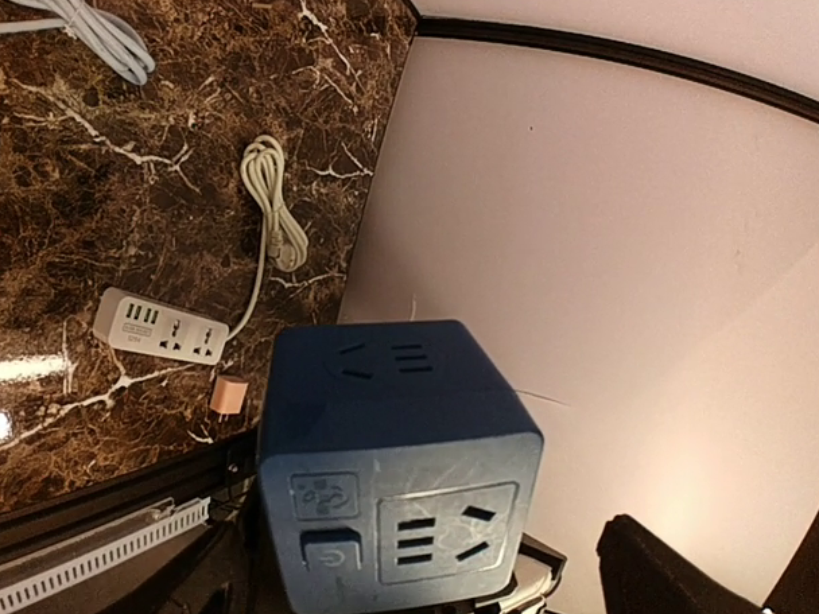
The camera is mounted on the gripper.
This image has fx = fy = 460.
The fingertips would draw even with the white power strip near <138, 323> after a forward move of 26.4 centimeters.
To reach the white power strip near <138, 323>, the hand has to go left.
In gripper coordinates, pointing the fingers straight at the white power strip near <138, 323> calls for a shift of 25.7 centimeters left and 7.8 centimeters down.
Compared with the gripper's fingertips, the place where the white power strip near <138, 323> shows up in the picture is higher.
